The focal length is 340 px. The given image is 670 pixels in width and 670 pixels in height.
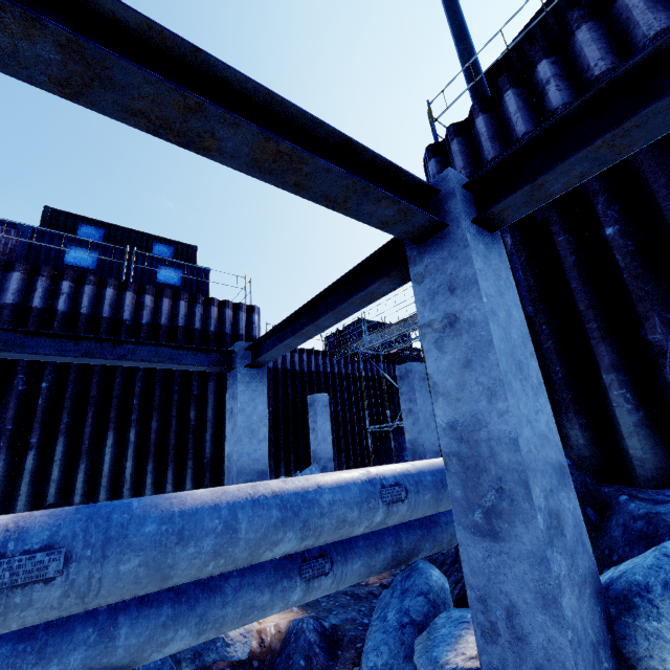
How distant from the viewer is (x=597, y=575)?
2.18 m

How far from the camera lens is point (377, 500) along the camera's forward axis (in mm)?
3748

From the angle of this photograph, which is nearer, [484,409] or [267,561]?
[484,409]

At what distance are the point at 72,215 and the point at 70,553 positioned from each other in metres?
16.9

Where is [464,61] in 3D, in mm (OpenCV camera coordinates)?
(2668, -5650, 6914)

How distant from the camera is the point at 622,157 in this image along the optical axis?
2.24 meters

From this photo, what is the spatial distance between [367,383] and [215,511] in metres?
17.6

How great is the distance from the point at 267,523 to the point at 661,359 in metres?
4.21

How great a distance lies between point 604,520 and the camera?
326cm

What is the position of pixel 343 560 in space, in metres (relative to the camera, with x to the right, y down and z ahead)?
(0.10, 2.64, 3.92)

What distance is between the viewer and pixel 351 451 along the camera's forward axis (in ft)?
58.3

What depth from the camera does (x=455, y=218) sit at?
9.02ft

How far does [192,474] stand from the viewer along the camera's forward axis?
9602mm

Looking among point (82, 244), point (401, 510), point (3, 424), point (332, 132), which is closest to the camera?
point (332, 132)

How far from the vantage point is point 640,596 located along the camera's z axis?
204 cm

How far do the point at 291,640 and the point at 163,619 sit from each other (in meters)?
2.09

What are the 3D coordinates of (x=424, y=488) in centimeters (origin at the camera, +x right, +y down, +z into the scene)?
(113, 193, 422)

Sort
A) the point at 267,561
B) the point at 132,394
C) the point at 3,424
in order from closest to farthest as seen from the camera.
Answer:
the point at 267,561 < the point at 3,424 < the point at 132,394

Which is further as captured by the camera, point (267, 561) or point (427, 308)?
point (267, 561)

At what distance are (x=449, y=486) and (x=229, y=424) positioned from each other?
16.1ft

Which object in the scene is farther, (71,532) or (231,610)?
(231,610)

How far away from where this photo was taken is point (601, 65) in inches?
166

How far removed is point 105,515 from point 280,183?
269cm
